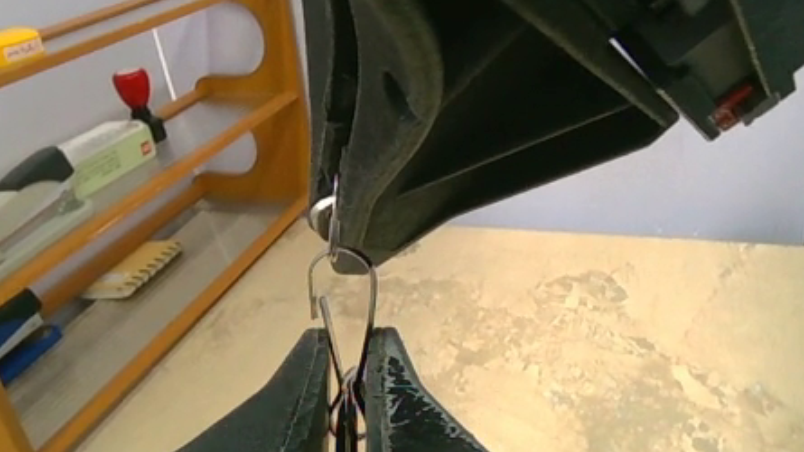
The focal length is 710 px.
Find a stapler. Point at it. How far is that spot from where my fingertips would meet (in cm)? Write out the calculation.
Where the fingertips would meet: pixel (353, 345), depth: about 14.8 cm
Stapler: pixel (40, 201), depth: about 55.3 cm
Ahead = object depth - fingertip depth = 55.3 - 14.8 = 40.5 cm
Right of the fingertips: about -27.0 cm
Down from the fingertips: about -4.5 cm
Distance = sqrt(ahead^2 + right^2 + down^2) = sqrt(40.5^2 + (-27.0)^2 + (-4.5)^2) = 48.9 cm
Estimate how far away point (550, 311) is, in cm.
63.2
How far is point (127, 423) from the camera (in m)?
0.581
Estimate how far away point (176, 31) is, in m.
0.872
